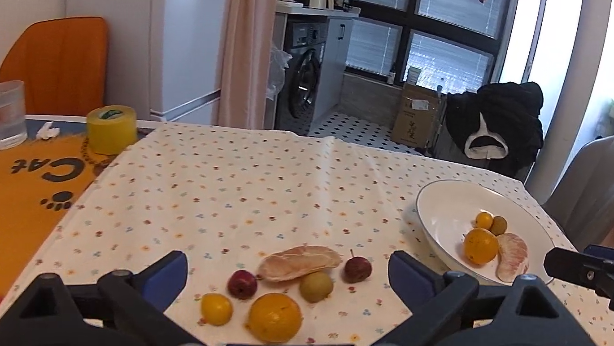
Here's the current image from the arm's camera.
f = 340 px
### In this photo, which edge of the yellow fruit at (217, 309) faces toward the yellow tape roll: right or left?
left

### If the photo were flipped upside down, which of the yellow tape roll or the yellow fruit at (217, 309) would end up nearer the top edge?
the yellow fruit

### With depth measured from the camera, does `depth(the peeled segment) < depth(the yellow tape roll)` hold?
yes

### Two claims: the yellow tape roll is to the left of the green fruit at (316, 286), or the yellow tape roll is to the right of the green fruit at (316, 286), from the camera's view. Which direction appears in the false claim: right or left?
right

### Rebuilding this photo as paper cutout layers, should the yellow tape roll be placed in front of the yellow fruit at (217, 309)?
no

